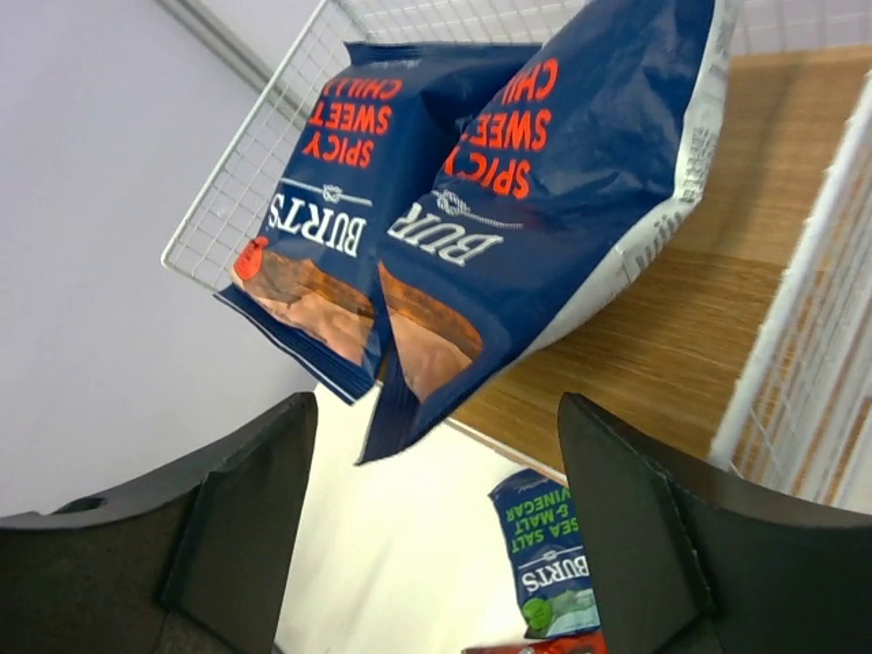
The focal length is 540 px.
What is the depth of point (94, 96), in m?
0.641
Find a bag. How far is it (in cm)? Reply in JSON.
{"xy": [386, 123], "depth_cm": 24.8}
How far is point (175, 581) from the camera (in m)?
0.071
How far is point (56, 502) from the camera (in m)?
0.730
